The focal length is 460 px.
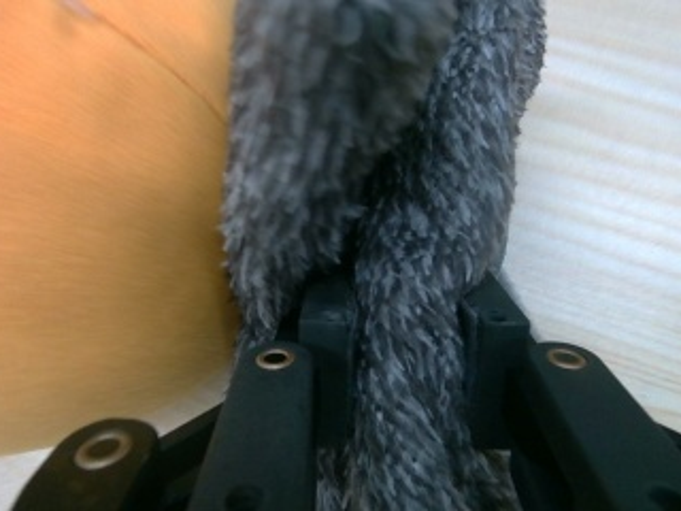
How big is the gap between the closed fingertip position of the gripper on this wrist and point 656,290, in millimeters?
82

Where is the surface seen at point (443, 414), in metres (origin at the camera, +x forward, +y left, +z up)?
(0.075, -0.017, -0.026)

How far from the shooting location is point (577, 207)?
0.464ft

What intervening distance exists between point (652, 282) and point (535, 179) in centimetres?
4.5

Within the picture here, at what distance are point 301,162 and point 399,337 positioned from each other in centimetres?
3.3

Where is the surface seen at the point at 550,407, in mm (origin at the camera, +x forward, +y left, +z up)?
(60, -28, -20)

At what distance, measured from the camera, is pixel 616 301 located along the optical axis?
0.13 m

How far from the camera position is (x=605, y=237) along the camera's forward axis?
13.7cm

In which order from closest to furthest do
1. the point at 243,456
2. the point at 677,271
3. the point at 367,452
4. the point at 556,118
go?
the point at 243,456
the point at 367,452
the point at 677,271
the point at 556,118

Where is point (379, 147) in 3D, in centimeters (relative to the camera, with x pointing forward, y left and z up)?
(7.9, -0.7, 1.8)

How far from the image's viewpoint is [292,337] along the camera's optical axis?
0.268 ft

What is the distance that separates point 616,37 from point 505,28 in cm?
11.5

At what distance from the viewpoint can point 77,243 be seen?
9.0 cm

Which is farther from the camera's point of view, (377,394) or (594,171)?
(594,171)

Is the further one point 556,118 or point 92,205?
point 556,118

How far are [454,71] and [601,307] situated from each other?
0.291ft

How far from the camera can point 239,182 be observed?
7.7 cm

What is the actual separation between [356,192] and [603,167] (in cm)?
10.5

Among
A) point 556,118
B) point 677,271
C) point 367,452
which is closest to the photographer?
point 367,452

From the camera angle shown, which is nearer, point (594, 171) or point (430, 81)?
point (430, 81)

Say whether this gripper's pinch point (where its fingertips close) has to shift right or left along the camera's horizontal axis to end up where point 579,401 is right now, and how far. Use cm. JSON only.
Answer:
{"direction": "right", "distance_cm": 1.9}

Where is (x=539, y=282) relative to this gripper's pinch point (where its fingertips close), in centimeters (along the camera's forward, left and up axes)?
(2.2, -4.7, -0.1)

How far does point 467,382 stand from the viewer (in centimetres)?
7.6

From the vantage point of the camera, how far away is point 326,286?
8.2cm

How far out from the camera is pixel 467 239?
7.8cm

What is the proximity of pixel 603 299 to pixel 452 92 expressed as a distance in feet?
0.29

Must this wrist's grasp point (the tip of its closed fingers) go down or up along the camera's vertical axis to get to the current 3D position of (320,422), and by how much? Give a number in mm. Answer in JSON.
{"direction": "down", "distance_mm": 20}
